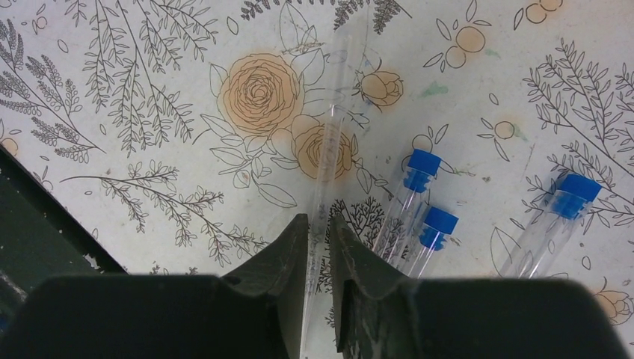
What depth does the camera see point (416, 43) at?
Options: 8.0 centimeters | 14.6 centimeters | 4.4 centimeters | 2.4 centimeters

14.6 centimeters

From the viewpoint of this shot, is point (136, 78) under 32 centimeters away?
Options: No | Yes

Yes

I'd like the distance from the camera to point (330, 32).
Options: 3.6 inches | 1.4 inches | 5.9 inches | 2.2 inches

5.9 inches

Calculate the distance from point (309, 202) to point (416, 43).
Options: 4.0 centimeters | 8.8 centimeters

8.8 centimeters

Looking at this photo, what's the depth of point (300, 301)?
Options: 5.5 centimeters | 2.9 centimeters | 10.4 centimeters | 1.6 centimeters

10.4 centimeters

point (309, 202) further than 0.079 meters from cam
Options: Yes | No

Yes

